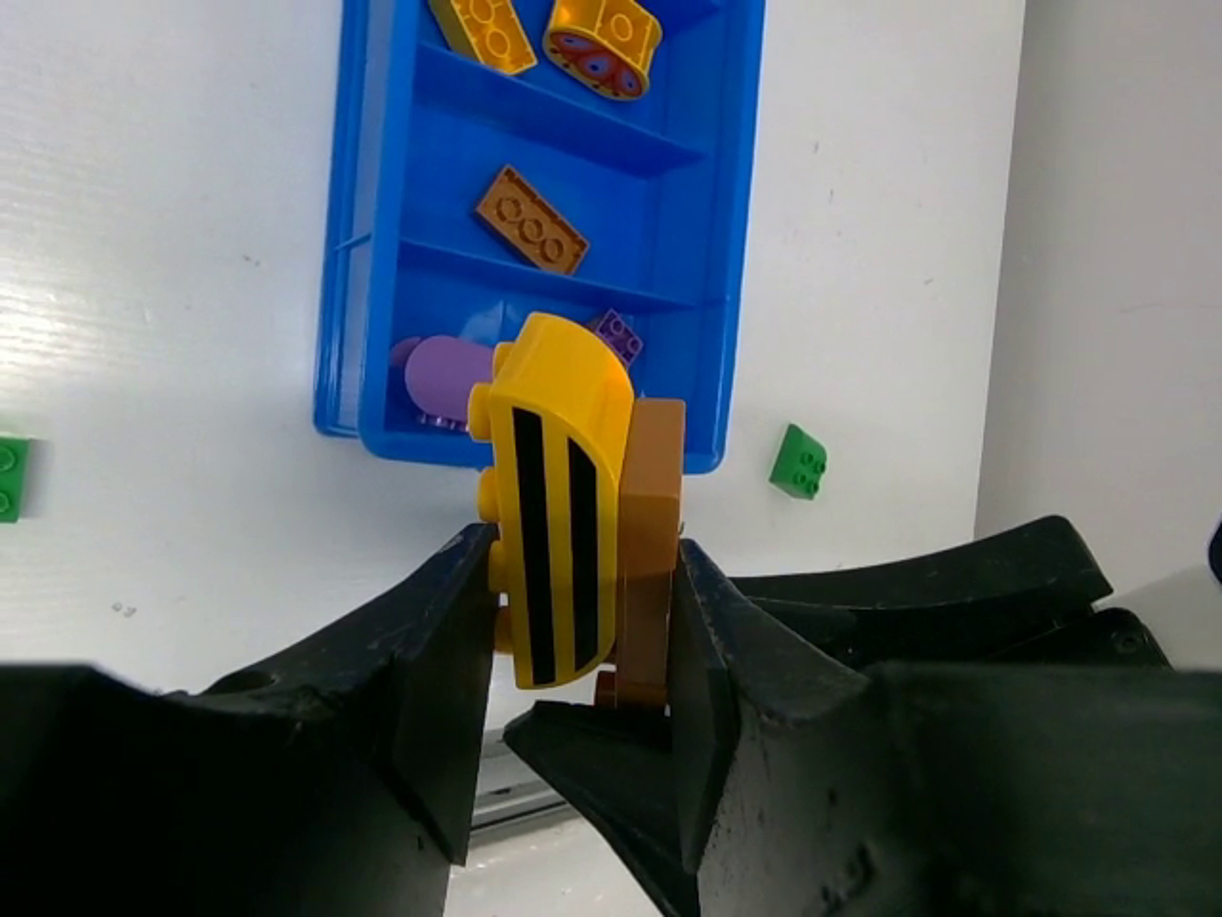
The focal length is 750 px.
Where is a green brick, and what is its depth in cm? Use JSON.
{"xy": [799, 467], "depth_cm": 54.6}
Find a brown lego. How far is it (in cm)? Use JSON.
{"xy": [510, 209], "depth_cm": 39.4}
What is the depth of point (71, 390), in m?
0.298
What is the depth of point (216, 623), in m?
0.337
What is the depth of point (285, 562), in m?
0.353
